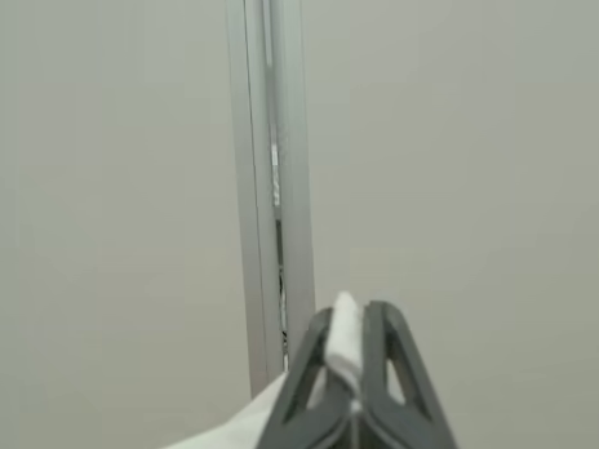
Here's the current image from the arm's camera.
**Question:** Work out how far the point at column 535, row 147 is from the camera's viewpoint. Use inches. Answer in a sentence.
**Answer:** By my estimate, the point at column 535, row 147 is 22.1 in from the camera.

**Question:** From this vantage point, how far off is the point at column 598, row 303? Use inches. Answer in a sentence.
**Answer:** The point at column 598, row 303 has a depth from the camera of 22.4 in.

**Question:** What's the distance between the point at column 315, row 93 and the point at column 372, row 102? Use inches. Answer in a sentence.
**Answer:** Measured point to point, the point at column 315, row 93 and the point at column 372, row 102 are 2.1 in apart.

